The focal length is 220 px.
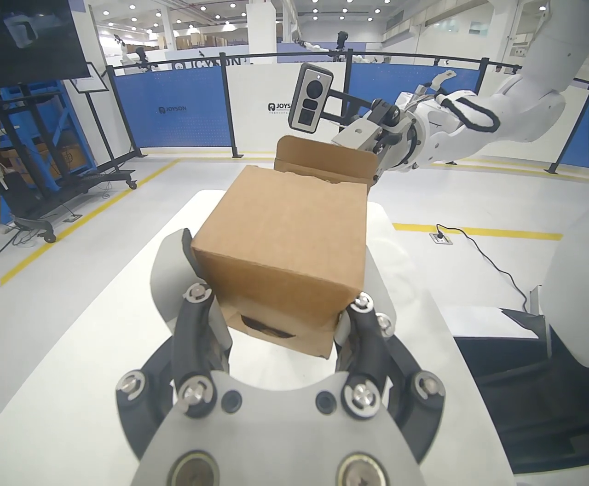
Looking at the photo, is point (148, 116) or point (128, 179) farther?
point (148, 116)

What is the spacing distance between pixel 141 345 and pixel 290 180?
0.33m

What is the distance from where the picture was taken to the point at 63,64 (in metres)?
1.61

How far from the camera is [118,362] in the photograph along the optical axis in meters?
0.29

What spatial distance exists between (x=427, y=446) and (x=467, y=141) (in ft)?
1.24

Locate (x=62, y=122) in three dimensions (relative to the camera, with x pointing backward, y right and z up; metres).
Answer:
(-2.129, -2.321, 1.319)

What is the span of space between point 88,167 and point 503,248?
4099 millimetres

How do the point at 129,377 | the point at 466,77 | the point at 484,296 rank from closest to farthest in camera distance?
the point at 129,377
the point at 484,296
the point at 466,77

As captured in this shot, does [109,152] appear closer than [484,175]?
No

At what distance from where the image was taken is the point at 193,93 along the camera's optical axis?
2.71 meters

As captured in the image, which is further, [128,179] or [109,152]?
[109,152]

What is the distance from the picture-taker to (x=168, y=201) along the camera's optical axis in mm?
2064

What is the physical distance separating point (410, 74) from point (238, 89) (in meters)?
1.99

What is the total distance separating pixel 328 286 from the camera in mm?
87

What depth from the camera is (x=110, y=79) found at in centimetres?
268.2

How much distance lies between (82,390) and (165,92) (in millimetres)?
3535

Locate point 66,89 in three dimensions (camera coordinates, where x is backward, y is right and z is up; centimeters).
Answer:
(-211.2, -229.2, 167.9)

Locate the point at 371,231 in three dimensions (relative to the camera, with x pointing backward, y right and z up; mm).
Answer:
(-563, 230, 40)

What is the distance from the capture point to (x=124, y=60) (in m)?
2.75

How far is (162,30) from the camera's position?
3.87 metres

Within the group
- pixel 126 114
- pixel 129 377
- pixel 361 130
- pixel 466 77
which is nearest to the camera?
pixel 129 377

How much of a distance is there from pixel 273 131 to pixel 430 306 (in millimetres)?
3039

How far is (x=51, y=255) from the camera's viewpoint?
4.706ft
